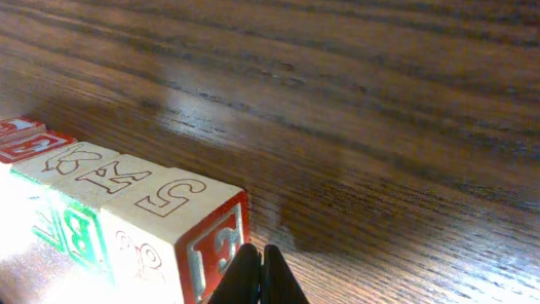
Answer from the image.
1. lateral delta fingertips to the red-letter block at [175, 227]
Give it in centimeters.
Roughly 2 centimeters left.
